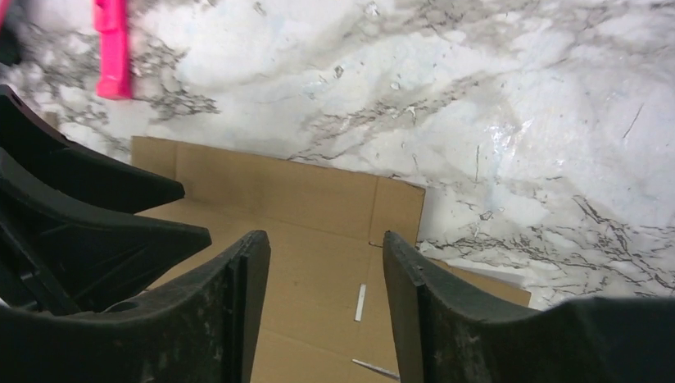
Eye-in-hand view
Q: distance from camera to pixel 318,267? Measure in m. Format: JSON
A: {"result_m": 0.27}
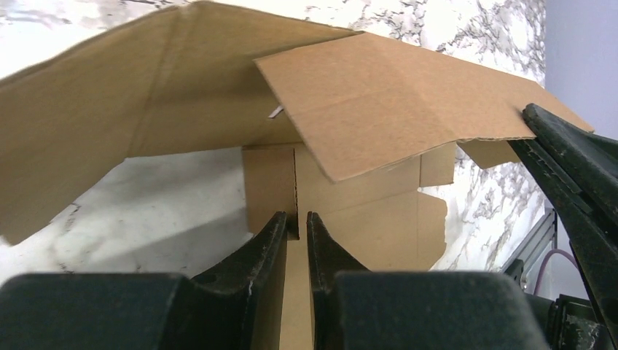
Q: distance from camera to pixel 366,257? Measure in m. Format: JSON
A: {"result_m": 0.24}
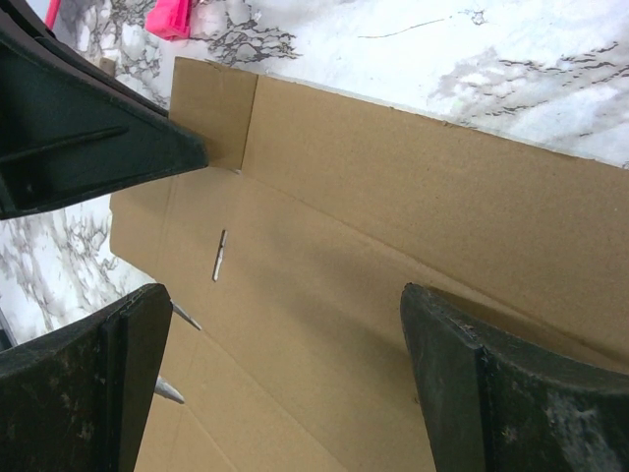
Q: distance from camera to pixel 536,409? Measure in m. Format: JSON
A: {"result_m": 0.07}
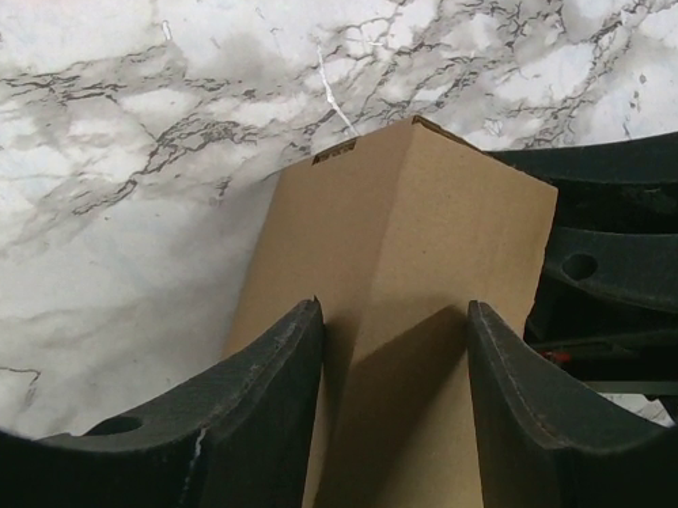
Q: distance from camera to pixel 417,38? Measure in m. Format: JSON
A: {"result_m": 0.25}
